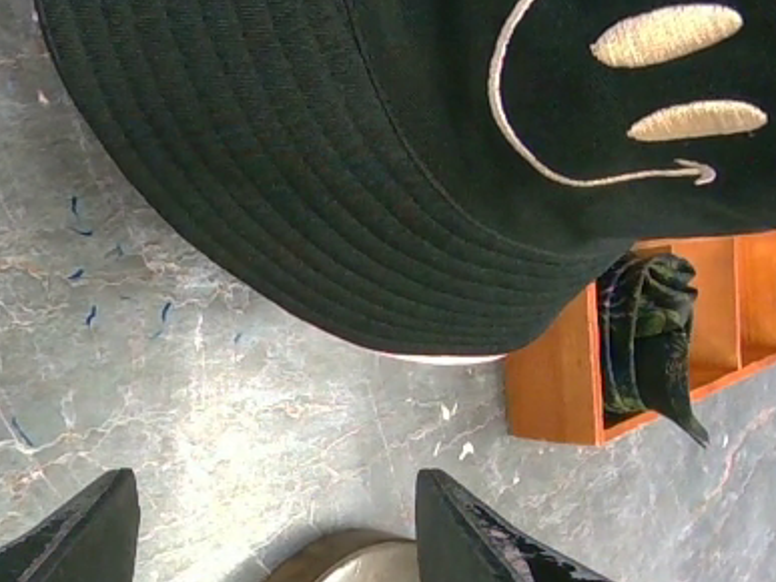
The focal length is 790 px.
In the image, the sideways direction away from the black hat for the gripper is left.
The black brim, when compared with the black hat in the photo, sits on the left.
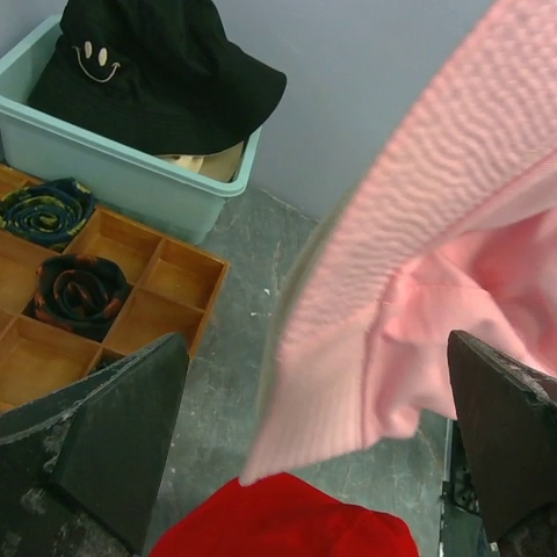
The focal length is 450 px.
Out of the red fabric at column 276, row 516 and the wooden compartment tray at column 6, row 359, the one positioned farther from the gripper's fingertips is the wooden compartment tray.
